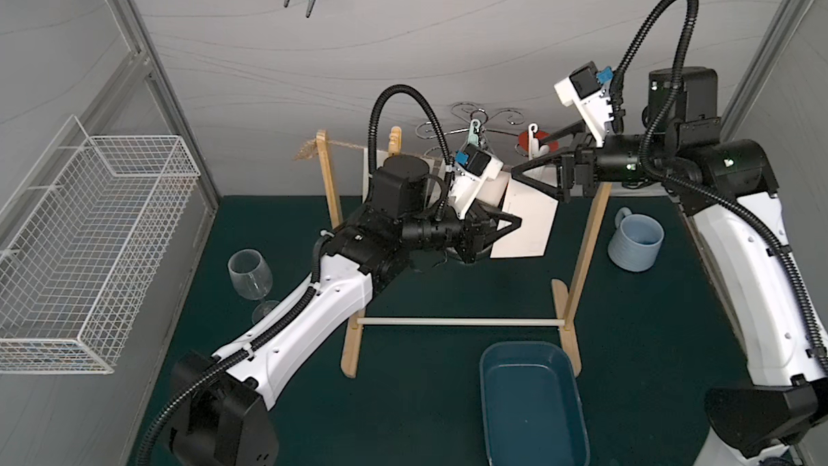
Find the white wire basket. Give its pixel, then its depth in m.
(70, 283), 0.690 m
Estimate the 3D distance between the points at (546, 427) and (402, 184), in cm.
54.1
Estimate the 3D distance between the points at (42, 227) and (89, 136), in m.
0.172
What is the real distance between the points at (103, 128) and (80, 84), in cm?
8.1
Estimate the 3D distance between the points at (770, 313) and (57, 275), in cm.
86.8
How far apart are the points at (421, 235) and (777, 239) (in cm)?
38.3
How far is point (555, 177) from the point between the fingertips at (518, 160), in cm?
8.7
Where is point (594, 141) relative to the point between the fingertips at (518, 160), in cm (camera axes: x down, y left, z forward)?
-0.8, -7.7, -7.8
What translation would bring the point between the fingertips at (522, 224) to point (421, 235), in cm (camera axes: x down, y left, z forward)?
1.7, 14.3, -7.0
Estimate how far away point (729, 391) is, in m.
0.503
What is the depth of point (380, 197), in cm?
59.9
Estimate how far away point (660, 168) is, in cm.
52.4
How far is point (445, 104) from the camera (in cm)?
103.4
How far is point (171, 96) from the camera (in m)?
1.016
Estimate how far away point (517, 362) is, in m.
0.940
